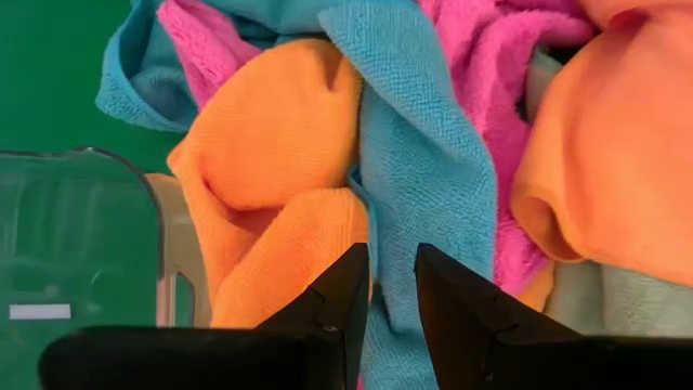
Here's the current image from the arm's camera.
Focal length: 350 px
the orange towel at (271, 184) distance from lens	17.0 centimetres.
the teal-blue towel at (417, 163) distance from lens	15.3 centimetres.
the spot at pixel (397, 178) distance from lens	15.6 centimetres.
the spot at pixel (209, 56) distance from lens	16.8 centimetres.
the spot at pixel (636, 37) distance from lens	17.4 centimetres.
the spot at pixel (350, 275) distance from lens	8.0 centimetres.
